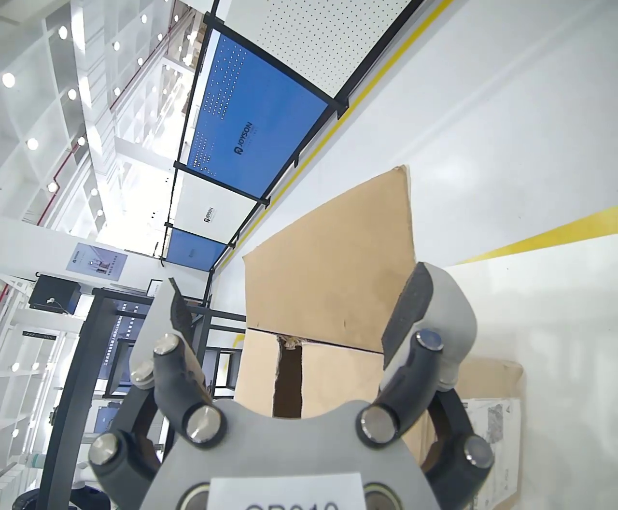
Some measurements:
Input: Looking at this photo, what's the depth of the point at 467,26? (Unit: feet)
Output: 3.4 feet
Input: Which one's nearer, the point at 409,146 or the point at 470,473?
Output: The point at 470,473
Input: depth from camera for the point at 249,98
(Unit: feet)
Output: 6.2 feet
Input: For this image, determine the depth of the point at 265,160. (Unit: feet)
Output: 8.0 feet
Input: Estimate how far the point at 470,473 lies from the point at 315,184 in the physical scene. (Unit: feet)
Output: 6.9 feet
